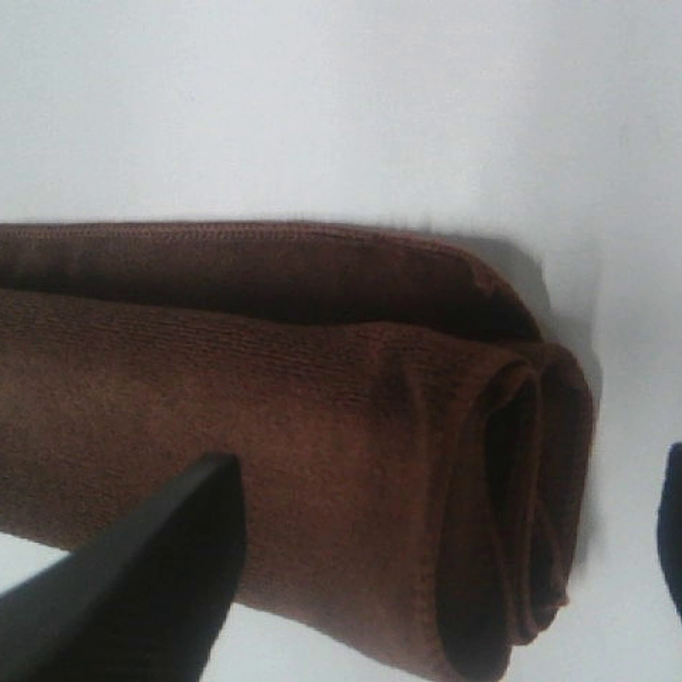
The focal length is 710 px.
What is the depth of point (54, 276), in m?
0.232
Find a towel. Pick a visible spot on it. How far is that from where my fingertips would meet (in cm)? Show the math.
Where the fingertips would meet: pixel (447, 501), depth ≈ 12.0 cm
Towel: pixel (399, 412), depth ≈ 15.0 cm
Forward = object depth - fingertip depth = 15.0 - 12.0 = 3.0 cm
Right of the fingertips ≈ -1.0 cm
Down from the fingertips ≈ -1.1 cm
Total distance = sqrt(forward^2 + right^2 + down^2) = sqrt(3.0^2 + (-1.0)^2 + (-1.1)^2) = 3.3 cm
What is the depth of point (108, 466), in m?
0.187
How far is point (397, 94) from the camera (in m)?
0.187
